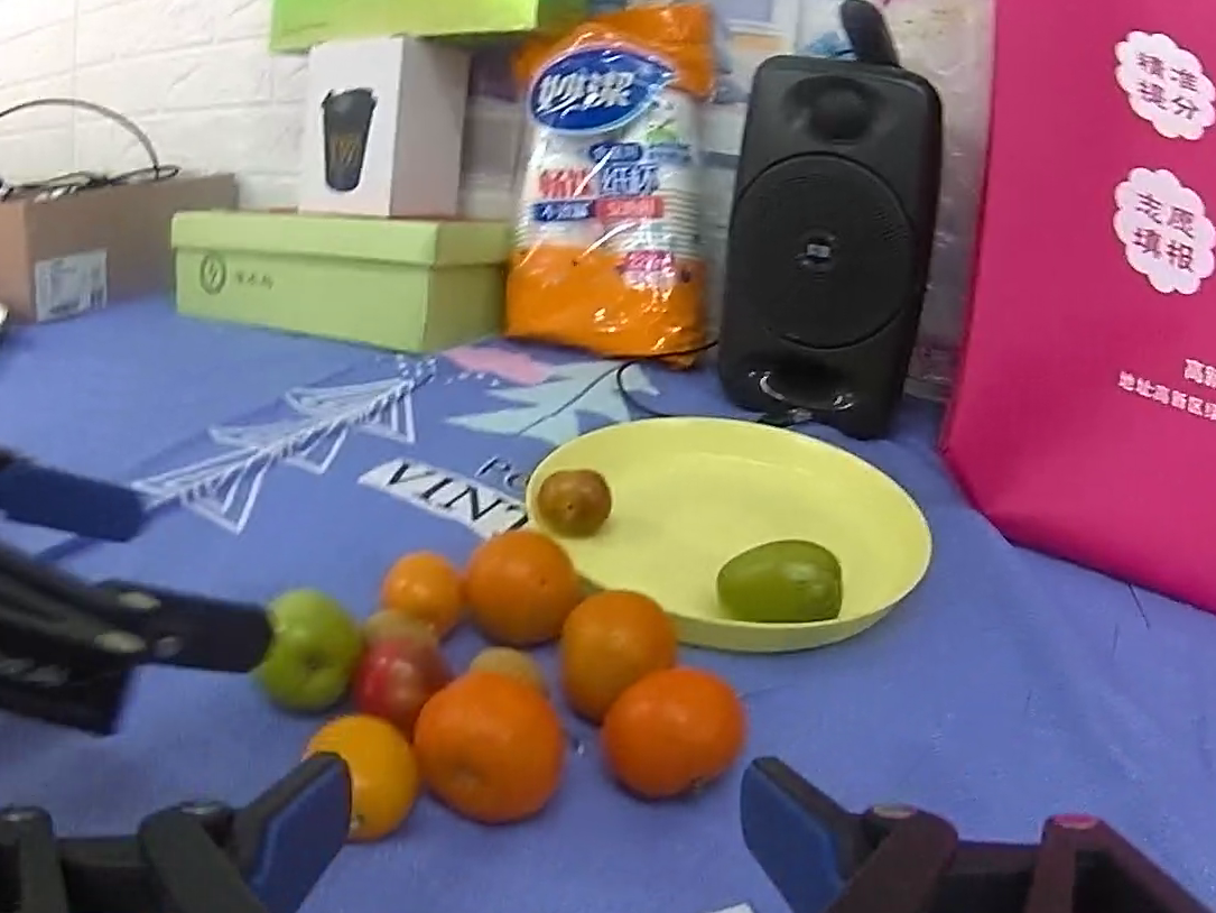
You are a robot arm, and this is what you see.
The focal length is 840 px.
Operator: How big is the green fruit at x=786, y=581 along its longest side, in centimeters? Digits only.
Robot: 4.7
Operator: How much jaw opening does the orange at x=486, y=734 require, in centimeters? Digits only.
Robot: 4.2
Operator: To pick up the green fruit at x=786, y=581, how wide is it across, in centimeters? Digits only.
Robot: 3.0
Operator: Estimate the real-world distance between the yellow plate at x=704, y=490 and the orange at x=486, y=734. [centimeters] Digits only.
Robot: 23.6
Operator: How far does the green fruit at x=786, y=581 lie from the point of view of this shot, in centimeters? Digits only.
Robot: 29.5
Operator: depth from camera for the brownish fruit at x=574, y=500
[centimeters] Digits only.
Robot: 36.4
